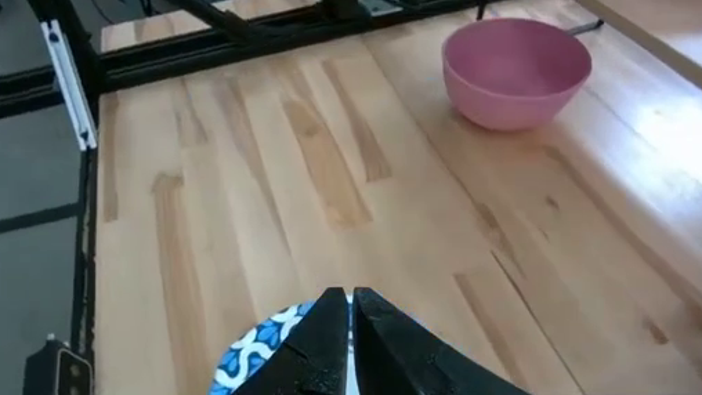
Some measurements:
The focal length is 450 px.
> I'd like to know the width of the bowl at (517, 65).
14.5 centimeters
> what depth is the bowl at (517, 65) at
52.5 centimeters
